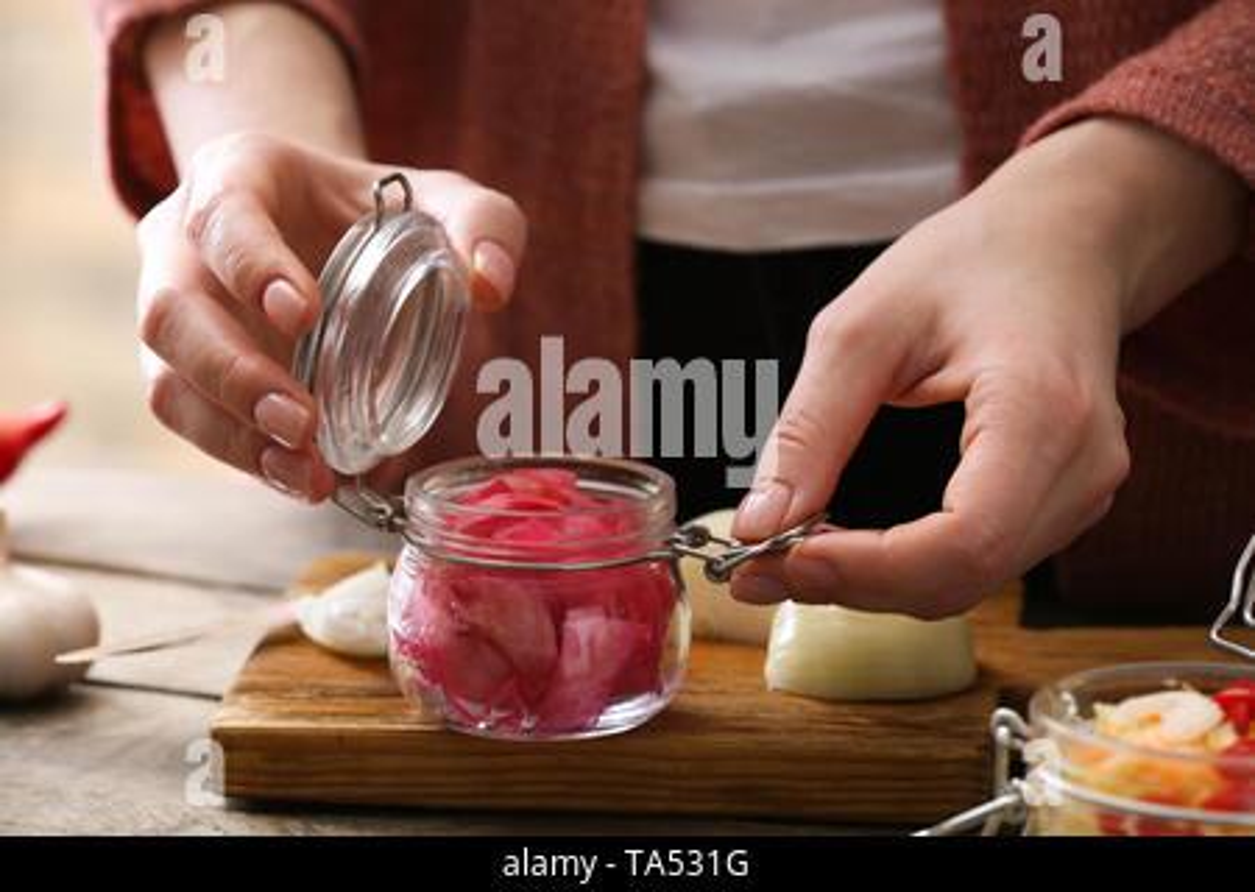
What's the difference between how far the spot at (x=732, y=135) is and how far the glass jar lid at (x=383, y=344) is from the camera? 5.6 in
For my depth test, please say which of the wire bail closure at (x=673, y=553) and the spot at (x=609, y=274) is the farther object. the spot at (x=609, y=274)
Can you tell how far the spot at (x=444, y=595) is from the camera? 24.5 in
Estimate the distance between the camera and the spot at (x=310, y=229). 27.0 in
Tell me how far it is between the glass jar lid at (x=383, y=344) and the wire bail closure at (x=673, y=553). 3.6 in
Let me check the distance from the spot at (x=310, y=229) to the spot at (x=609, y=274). 5.6 in
